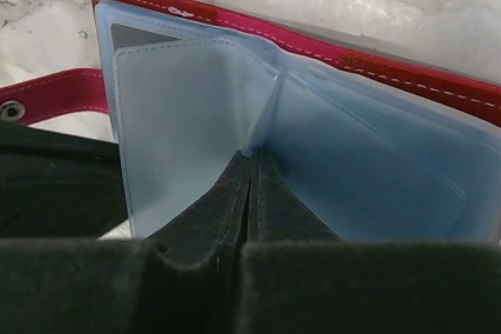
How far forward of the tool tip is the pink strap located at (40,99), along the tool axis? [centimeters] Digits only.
2.9

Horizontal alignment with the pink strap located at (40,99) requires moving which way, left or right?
left

